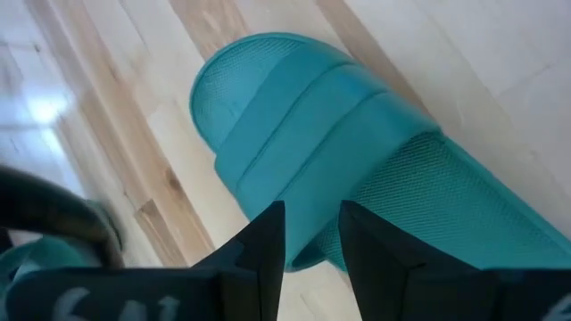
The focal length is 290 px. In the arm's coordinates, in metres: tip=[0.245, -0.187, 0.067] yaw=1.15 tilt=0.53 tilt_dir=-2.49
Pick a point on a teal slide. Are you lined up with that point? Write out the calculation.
Teal slide: at (319, 141)
Where the gripper would land: (328, 204)
Error right in the image ≈ -0.005 m
Error up in the image ≈ 0.026 m
Image right, in the arm's axes = (cos(yaw), sin(yaw)) = (cos(1.15), sin(1.15)) = (0.408, 0.913)
Image up, in the arm's axes = (-sin(yaw), cos(yaw)) = (-0.913, 0.408)
Move = error right × image right + error up × image up = -0.005 × (0.408, 0.913) + 0.026 × (-0.913, 0.408) = (-0.026, 0.006) m
Goal = tip + move = (0.245, -0.187) + (-0.026, 0.006) = (0.219, -0.181) m
Length of the move = √((-0.026)² + 0.006²) = 0.027 m
Lined up (within 0.02 m)? 0.027 ≥ 0.02, so no
